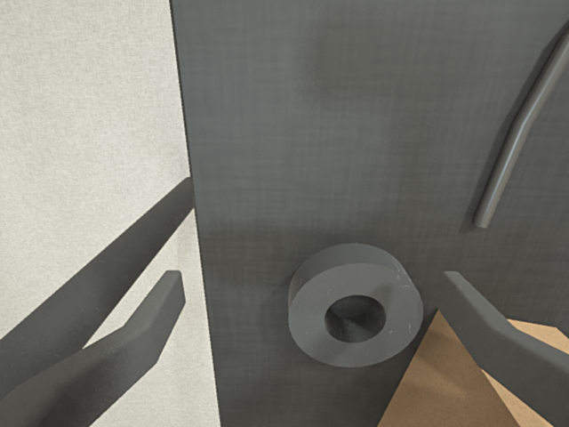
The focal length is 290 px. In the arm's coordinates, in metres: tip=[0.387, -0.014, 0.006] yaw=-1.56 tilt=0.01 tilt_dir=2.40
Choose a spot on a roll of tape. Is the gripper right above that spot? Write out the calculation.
Roll of tape: at (361, 330)
Spot straight below the gripper: (306, 242)
Offset right in the image ≈ 0.031 m
Offset up in the image ≈ -0.049 m
Image right, in the arm's axes = (cos(yaw), sin(yaw)) = (cos(-1.56), sin(-1.56)) = (0.011, -1.000)
Image up, in the arm's axes = (-sin(yaw), cos(yaw)) = (1.000, 0.011)
Move = offset right × image right + offset up × image up = 0.031 × (0.011, -1.000) + (-0.049) × (1.000, 0.011) = (-0.049, -0.032) m
Goal = tip + move = (0.387, -0.014) + (-0.049, -0.032) = (0.338, -0.046) m
Length of the move = √((-0.049)² + (-0.032)²) = 0.059 m
Lined up (within 0.02 m)? 0.059 ≥ 0.02, so no
